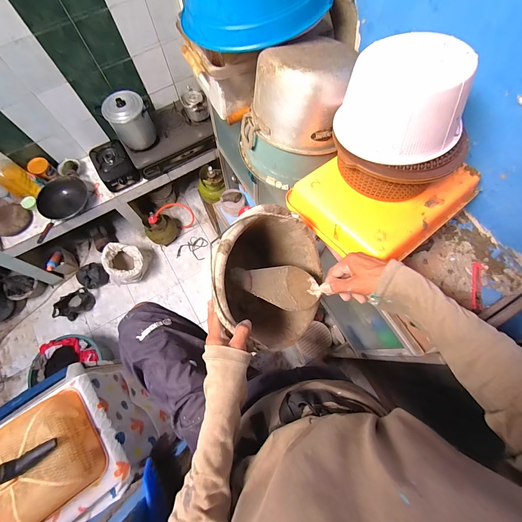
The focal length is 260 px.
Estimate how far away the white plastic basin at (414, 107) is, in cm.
41.8
